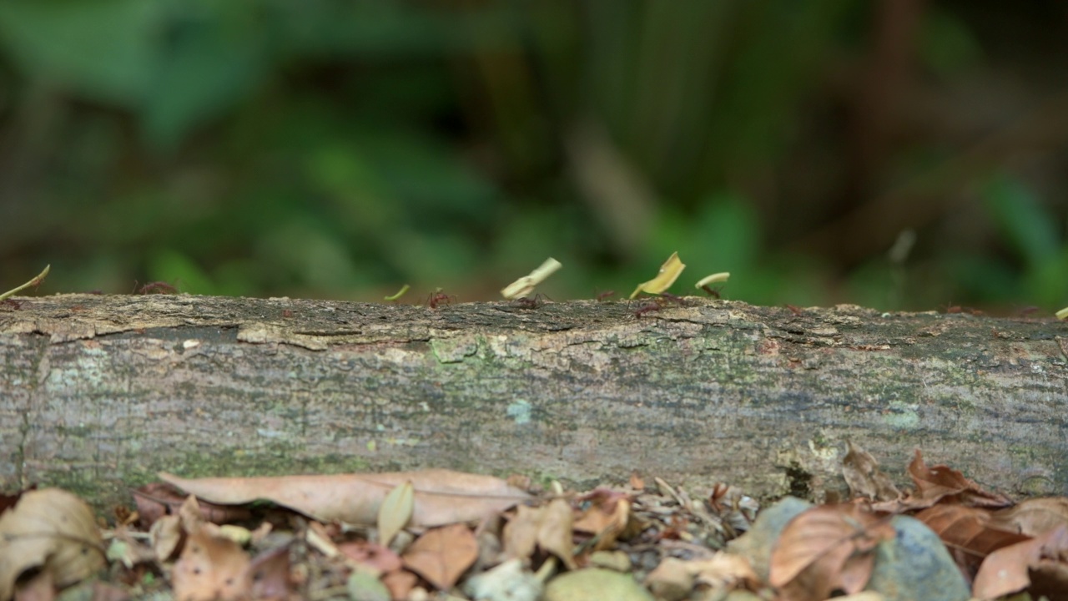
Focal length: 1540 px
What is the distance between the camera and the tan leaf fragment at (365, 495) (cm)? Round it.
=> It's 51 centimeters away.
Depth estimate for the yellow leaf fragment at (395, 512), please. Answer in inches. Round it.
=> Maybe 20 inches.
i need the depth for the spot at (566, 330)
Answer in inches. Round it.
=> Somewhere near 22 inches.
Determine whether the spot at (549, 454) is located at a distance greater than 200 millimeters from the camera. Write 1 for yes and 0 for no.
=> 1
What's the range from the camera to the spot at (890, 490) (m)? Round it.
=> About 0.53 meters from the camera.
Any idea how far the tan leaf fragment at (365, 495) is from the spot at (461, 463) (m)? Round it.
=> roughly 0.04 meters
